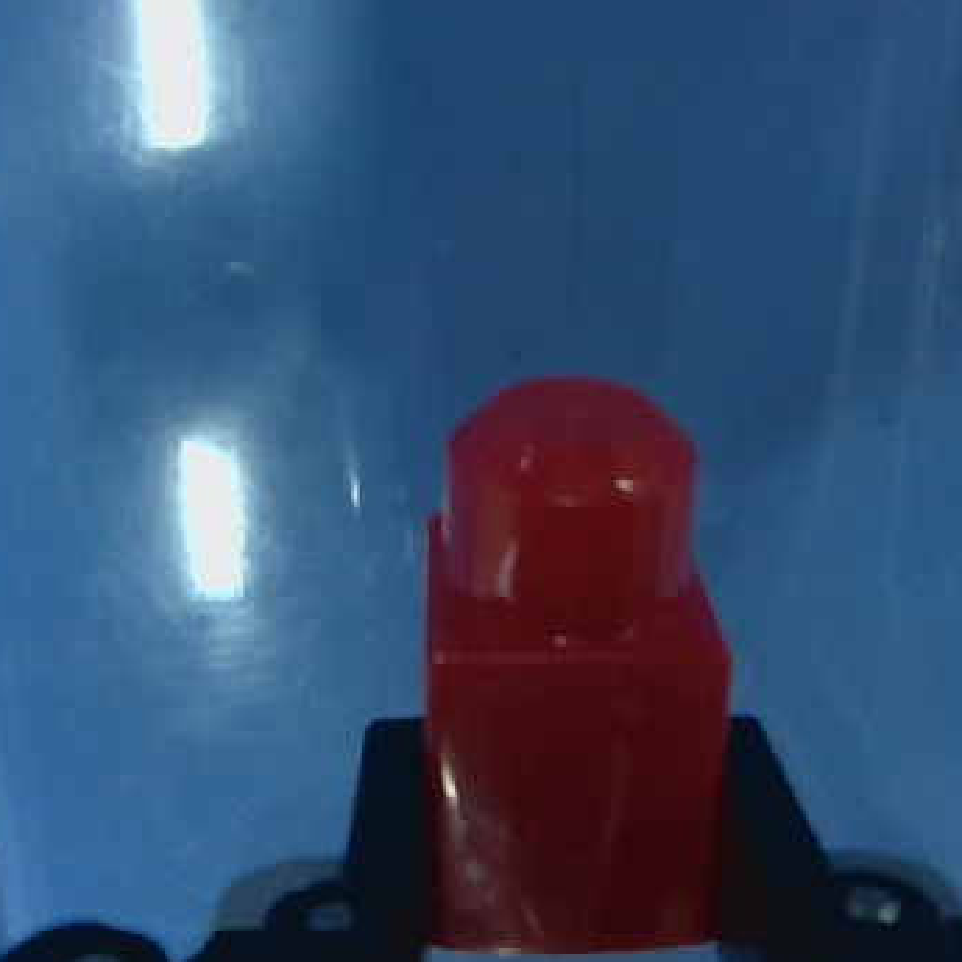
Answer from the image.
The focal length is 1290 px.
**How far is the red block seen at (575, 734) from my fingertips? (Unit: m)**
0.035 metres

